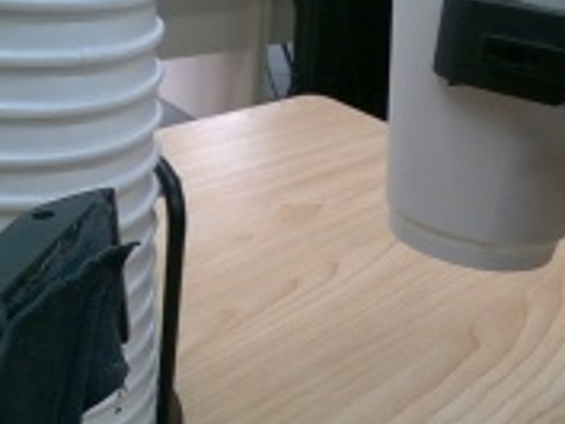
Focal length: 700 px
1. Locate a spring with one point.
I don't see the spring anywhere in the frame.
